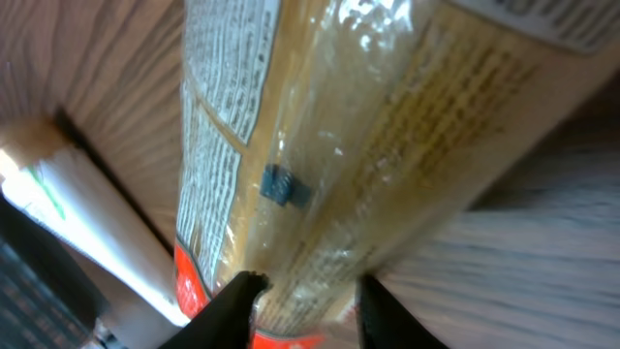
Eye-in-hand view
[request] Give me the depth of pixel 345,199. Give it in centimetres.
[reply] About 8.0 cm.
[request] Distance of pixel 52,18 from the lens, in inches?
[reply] I'd say 5.9 in.
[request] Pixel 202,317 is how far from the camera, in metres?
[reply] Its depth is about 0.065 m.
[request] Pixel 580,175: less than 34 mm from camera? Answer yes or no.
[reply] No
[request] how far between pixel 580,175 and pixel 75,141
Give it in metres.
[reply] Close to 0.266 m.
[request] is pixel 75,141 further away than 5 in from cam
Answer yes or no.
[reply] Yes
